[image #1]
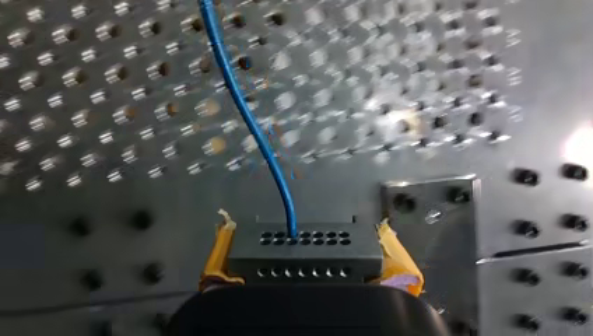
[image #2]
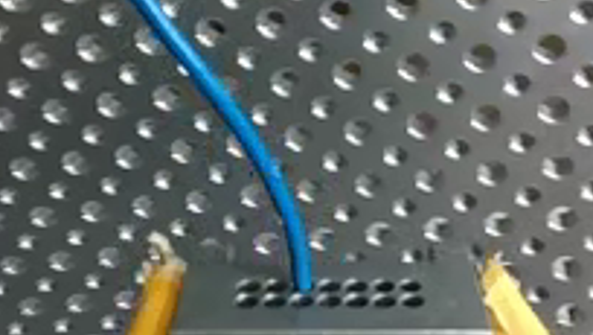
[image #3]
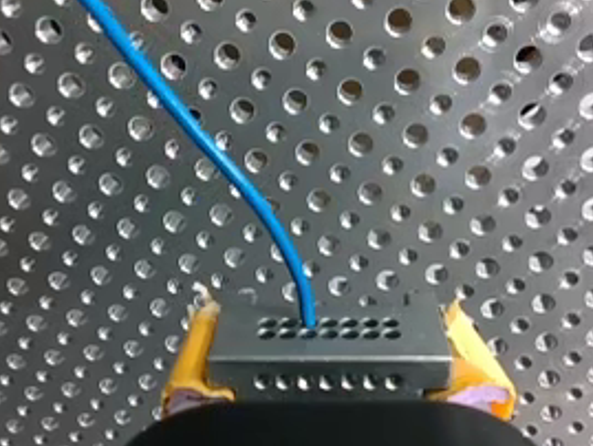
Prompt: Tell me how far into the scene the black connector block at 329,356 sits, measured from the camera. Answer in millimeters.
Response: I'd estimate 109mm.

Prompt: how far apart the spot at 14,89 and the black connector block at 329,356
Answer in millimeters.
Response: I get 194mm.

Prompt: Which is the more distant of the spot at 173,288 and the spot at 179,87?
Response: The spot at 173,288 is further away.

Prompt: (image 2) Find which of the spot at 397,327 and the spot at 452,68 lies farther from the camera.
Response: the spot at 452,68

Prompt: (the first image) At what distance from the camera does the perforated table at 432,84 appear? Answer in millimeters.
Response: Approximately 223mm.

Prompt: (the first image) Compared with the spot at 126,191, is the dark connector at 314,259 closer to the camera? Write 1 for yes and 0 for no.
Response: 1

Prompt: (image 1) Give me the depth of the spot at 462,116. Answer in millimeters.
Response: 228mm or so.

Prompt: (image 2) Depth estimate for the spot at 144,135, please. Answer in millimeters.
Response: Around 295mm.

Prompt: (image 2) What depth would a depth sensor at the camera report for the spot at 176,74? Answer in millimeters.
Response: Somewhere near 281mm.

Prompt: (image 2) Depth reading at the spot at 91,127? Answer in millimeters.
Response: 296mm.

